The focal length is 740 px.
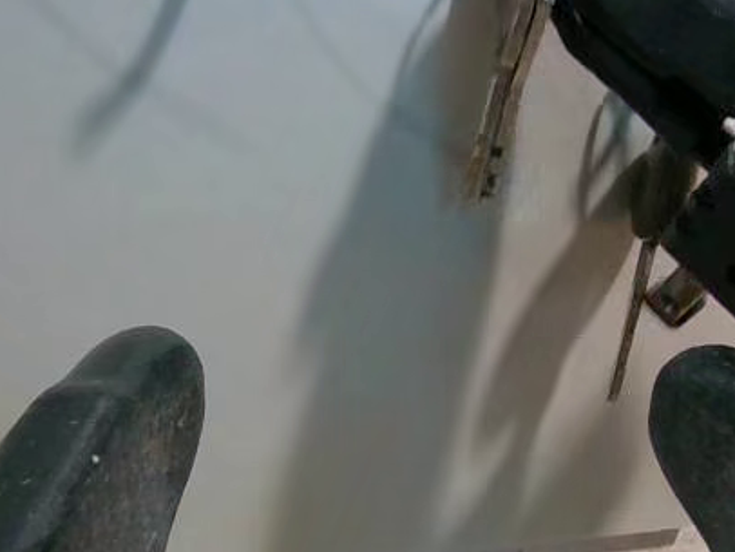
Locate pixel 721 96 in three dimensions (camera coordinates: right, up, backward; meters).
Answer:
(0.069, 0.035, -0.144)

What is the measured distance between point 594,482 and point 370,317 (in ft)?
0.342

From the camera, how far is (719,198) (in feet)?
0.441

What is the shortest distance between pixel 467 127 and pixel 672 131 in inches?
1.88

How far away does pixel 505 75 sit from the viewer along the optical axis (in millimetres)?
176

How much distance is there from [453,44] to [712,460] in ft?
0.380

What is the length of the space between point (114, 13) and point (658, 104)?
0.110 meters

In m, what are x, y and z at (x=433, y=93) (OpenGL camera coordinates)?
(0.015, 0.043, -0.174)

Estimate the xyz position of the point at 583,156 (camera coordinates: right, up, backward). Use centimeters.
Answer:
(5.8, 3.2, -19.7)

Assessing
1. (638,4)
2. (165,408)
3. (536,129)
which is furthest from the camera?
(536,129)

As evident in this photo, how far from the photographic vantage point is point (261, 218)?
0.166 meters

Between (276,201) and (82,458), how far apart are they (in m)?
0.107

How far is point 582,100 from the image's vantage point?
191 mm

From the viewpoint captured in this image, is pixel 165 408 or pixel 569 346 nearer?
pixel 165 408

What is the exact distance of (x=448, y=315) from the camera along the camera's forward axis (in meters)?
0.194

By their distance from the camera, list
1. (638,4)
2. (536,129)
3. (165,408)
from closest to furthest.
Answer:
(165,408)
(638,4)
(536,129)

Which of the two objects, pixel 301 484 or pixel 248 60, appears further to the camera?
pixel 301 484

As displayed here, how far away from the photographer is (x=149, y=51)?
0.487 ft

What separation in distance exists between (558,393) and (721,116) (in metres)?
0.099

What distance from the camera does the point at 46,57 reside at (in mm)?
141

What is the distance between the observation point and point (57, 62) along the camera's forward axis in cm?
14.2

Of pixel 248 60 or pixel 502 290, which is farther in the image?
pixel 502 290

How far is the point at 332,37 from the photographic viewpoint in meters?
0.162
